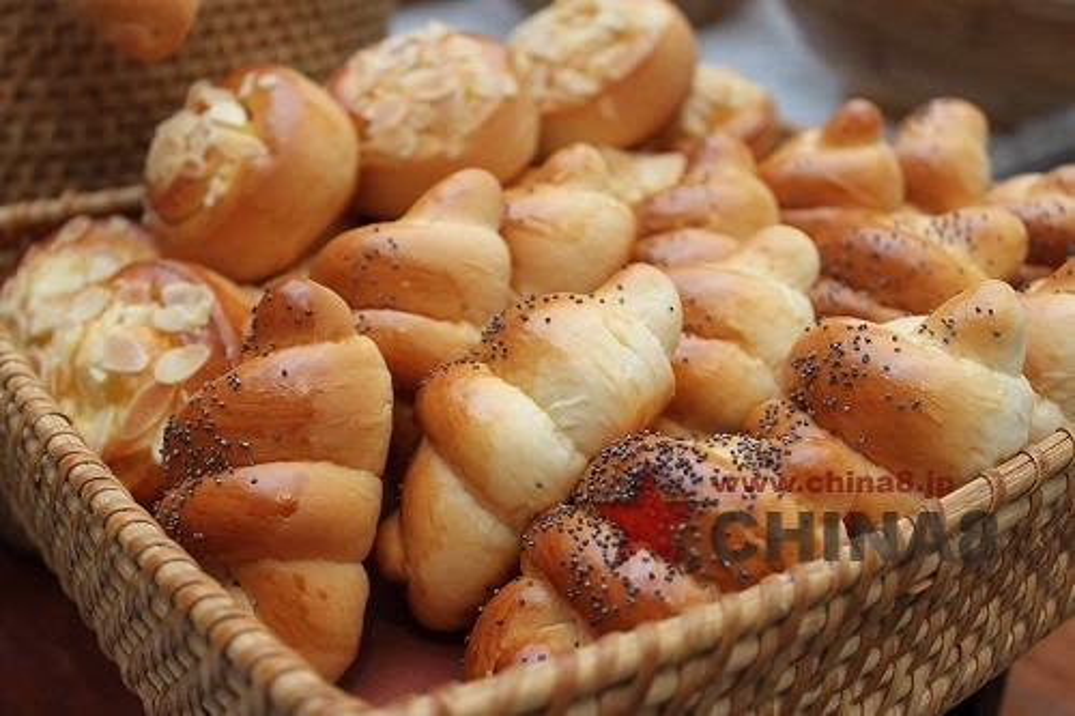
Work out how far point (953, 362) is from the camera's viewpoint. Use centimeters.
49 cm.
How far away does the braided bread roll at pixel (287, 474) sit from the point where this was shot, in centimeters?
49 cm.
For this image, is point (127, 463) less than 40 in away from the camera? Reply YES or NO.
YES.
